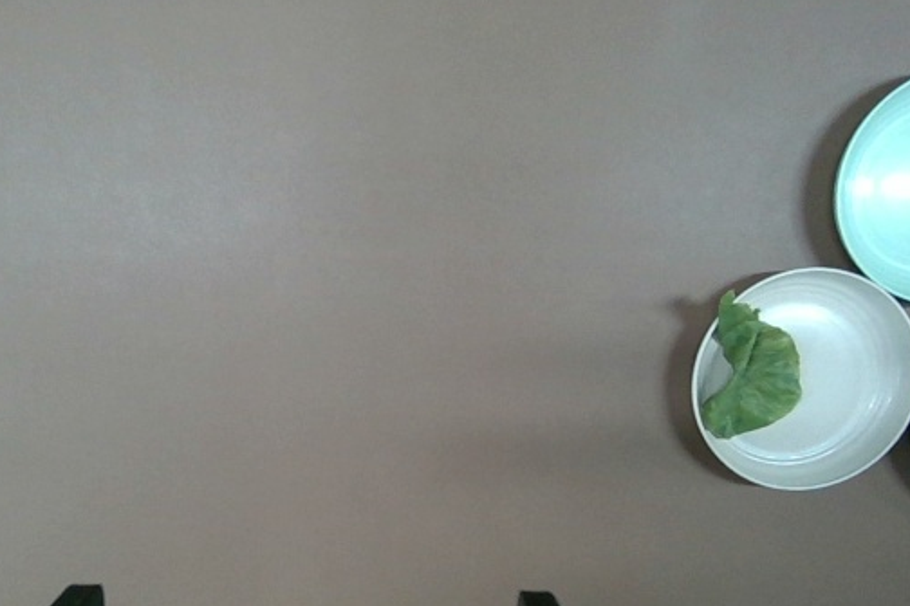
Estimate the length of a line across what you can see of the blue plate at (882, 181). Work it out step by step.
True size ≈ 15.2 cm
Opposite edges: (881, 101), (881, 285)
Size in the image = 285 - 101 = 184 px
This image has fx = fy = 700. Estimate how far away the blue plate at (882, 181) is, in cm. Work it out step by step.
Depth = focal length · true size / size in the image = 700 · 15.2 / 184 = 57.8 cm
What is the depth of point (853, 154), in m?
0.584
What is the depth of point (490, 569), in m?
0.666
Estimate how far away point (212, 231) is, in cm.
62.6
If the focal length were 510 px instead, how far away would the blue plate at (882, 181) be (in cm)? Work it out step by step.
Depth = focal length · true size / size in the image = 510 · 15.2 / 184 = 42.1 cm
